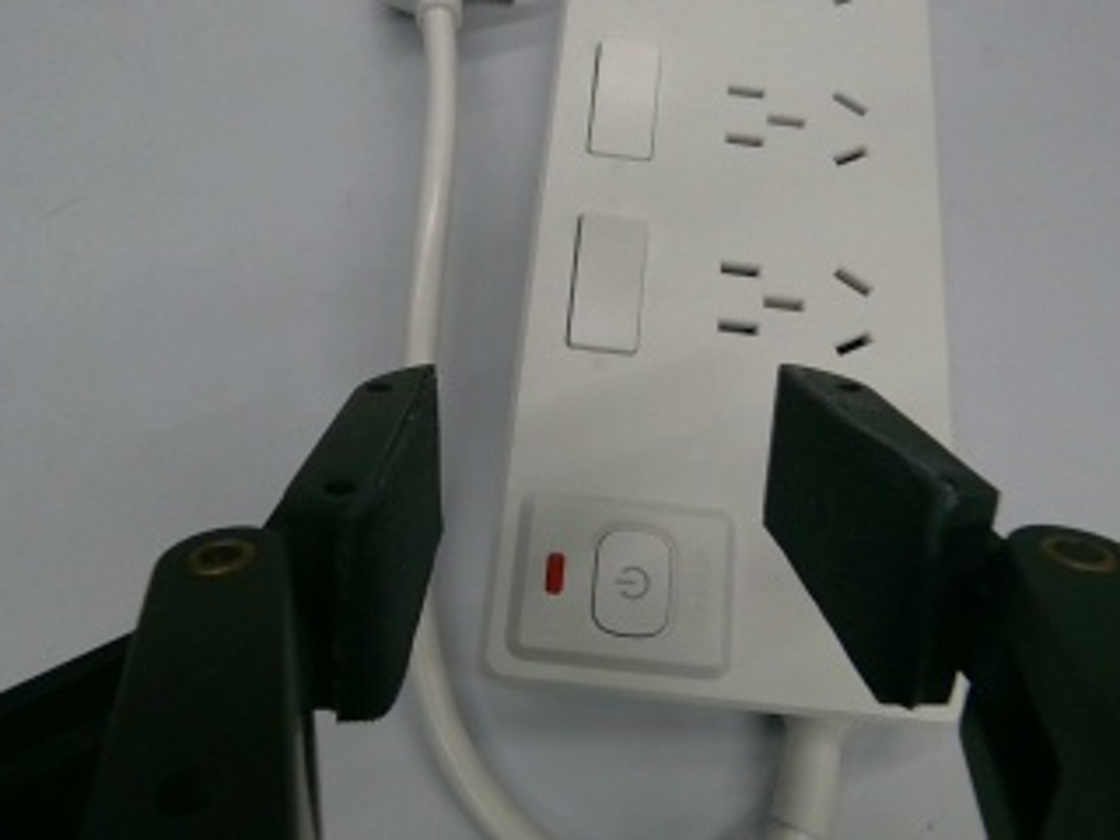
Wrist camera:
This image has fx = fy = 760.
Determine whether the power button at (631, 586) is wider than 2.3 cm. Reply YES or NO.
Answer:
NO
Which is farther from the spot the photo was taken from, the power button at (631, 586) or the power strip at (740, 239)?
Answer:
the power strip
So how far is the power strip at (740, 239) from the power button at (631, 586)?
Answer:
74 mm
